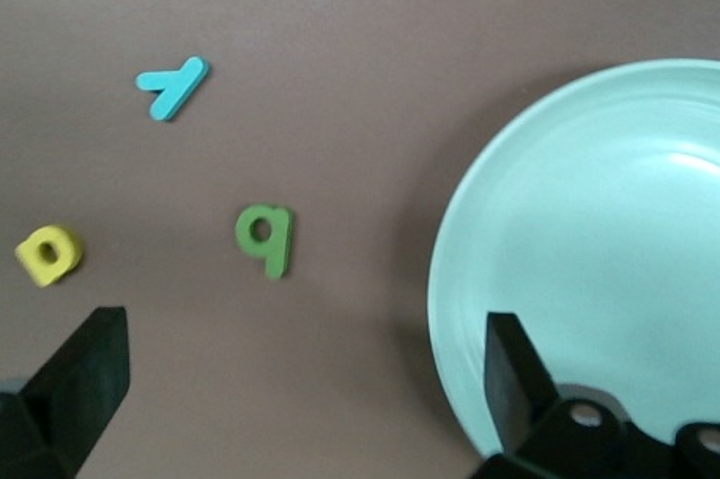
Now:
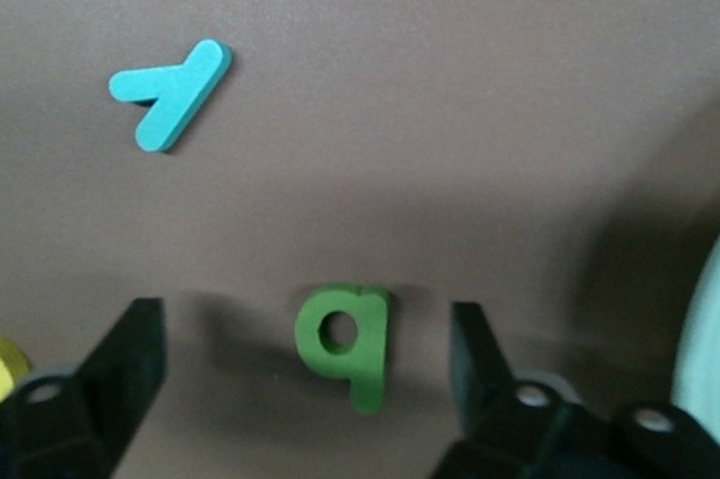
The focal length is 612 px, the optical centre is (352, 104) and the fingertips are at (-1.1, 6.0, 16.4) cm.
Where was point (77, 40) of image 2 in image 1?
[119, 52]
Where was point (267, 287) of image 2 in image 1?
[221, 203]
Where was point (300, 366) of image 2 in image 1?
[237, 249]
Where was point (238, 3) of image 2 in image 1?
[214, 35]
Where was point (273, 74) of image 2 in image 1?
[232, 79]
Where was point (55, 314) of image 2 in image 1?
[99, 214]
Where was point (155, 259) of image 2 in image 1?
[158, 184]
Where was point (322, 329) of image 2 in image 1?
[251, 228]
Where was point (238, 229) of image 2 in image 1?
[207, 169]
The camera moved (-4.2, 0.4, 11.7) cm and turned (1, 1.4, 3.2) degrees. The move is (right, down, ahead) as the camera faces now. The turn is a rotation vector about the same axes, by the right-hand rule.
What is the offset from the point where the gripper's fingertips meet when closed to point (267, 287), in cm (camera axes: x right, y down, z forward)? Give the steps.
In image 1: (221, 203)
Lens distortion: small
Without the rotation = (221, 203) rotated by (-1, -1.4, -3.2) degrees = (211, 222)
Parallax in y = 222 − 287 = -65 px
Pixels from centre = 222 − 104 = 118 px
Depth = (focal length × move down − pixels from centre × move ahead) ÷ parallax = (612 × 0.4 − 118 × 11.7) ÷ (-65) = (244.8 − 1380.6) ÷ (-65) = -1135.8 ÷ (-65) = 17.5 cm
Right of the camera = (x − centre x) × depth ÷ focal length = (267 − 352) × 17.5 ÷ 612 = -2.4 cm
Down from the camera = (y − centre y) × depth ÷ focal length = (287 − 104) × 17.5 ÷ 612 = 5.2 cm
Offset = (right, down, depth) − fingertips = (-2.4, 5.2, 17.5) − (-1.1, 6.0, 16.4) = (-1.3, -0.8, 1.1) cm
Between the fingers? maybe
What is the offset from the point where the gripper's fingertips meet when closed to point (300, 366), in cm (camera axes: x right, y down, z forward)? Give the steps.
In image 1: (237, 249)
Lens distortion: small
Without the rotation = (237, 249) rotated by (-1, -1.4, -3.2) degrees = (230, 268)
Parallax in y = 268 − 366 = -98 px
Pixels from centre = 268 − 104 = 164 px
Depth = (focal length × move down − pixels from centre × move ahead) ÷ parallax = (612 × 0.4 − 164 × 11.7) ÷ (-98) = (244.8 − 1918.8) ÷ (-98) = -1674 ÷ (-98) = 17.1 cm
Right of the camera = (x − centre x) × depth ÷ focal length = (300 − 352) × 17.1 ÷ 612 = -1.5 cm
Down from the camera = (y − centre y) × depth ÷ focal length = (366 − 104) × 17.1 ÷ 612 = 7.3 cm
Offset = (right, down, depth) − fingertips = (-1.5, 7.3, 17.1) − (-1.1, 6.0, 16.4) = (-0.4, 1.3, 0.7) cm
Between the fingers? maybe
